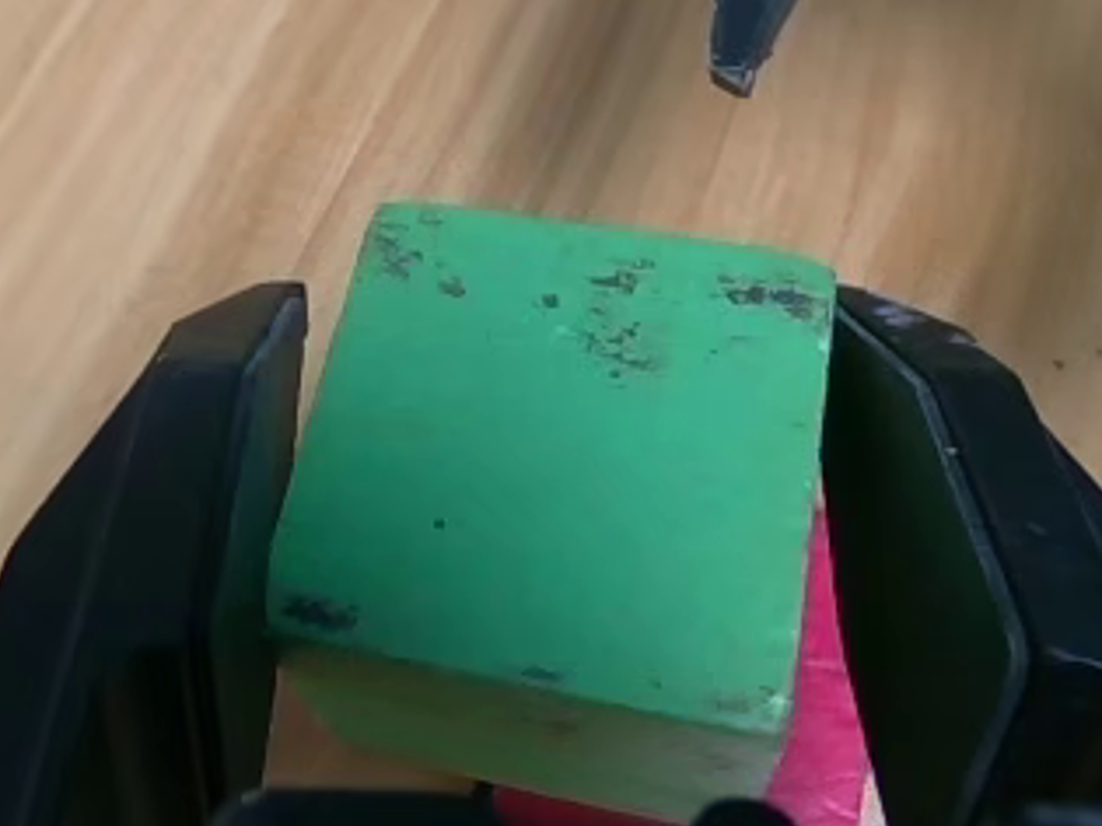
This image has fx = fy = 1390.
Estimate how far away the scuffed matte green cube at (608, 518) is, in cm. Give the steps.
True size ≈ 3.8 cm
Endpoints: (294, 476), (807, 546)
Size in the image = √((807 - 294)² + (546 - 476)²) = 518 px
Depth = focal length · true size / size in the image = 1390 · 3.8 / 518 = 10.2 cm
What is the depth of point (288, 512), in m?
0.104
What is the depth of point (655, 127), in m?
0.245
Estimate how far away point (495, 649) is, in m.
0.097
